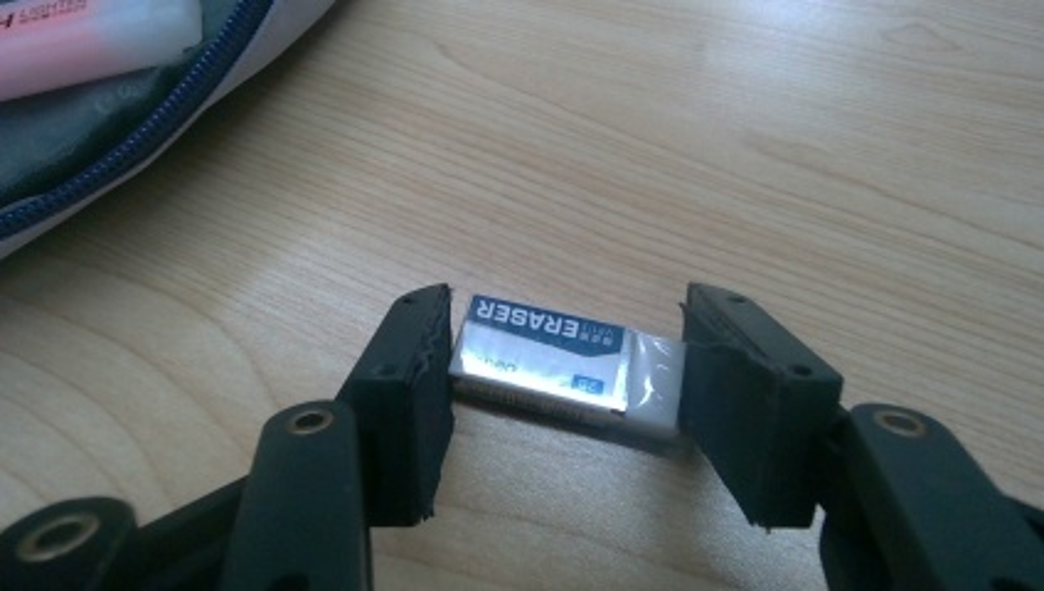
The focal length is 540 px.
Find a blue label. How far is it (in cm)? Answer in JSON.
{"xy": [584, 338], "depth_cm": 8.9}
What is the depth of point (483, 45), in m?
0.157
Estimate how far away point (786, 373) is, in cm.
6.6
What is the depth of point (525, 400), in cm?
9.6
